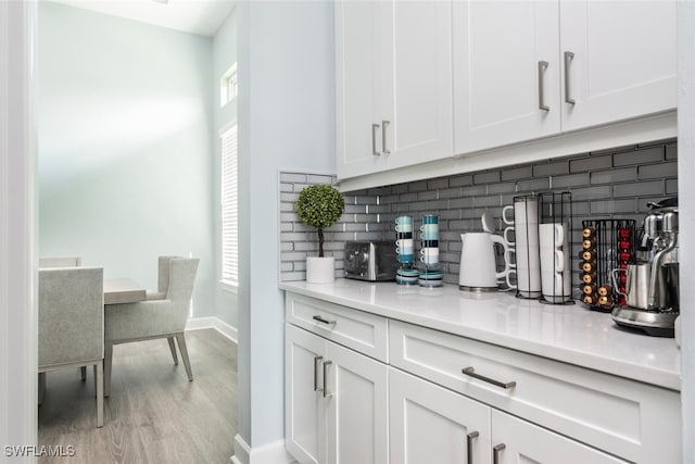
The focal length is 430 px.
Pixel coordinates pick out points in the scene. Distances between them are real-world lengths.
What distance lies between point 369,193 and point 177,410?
6.08ft

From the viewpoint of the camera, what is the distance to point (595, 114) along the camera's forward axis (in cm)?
109

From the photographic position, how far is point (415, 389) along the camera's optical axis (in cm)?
124

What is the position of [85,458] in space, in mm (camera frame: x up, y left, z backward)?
(-1129, 1311, -2154)

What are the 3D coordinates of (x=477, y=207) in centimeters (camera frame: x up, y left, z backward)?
(10, -55, -181)

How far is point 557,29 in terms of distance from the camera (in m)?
1.16

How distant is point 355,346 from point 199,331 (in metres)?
3.92

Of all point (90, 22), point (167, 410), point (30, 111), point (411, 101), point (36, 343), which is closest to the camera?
point (30, 111)

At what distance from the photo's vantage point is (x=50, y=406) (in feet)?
9.16

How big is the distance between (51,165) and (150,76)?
4.72 ft

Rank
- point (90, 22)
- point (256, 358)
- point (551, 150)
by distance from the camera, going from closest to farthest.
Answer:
point (551, 150)
point (256, 358)
point (90, 22)

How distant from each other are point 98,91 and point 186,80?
0.95 m

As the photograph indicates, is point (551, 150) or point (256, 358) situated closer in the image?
point (551, 150)

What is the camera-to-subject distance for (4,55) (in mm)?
350

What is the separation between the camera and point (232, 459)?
2.09 metres

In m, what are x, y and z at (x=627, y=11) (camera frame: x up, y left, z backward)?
(0.52, -0.66, -1.02)

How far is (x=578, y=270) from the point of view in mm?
1417

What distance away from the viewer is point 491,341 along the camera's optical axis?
3.22 feet

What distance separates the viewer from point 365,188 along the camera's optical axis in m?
2.07

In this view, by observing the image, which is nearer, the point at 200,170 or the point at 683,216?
the point at 683,216

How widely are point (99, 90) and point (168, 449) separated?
4.02m

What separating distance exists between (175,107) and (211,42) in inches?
37.1

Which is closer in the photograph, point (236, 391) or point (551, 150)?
point (551, 150)
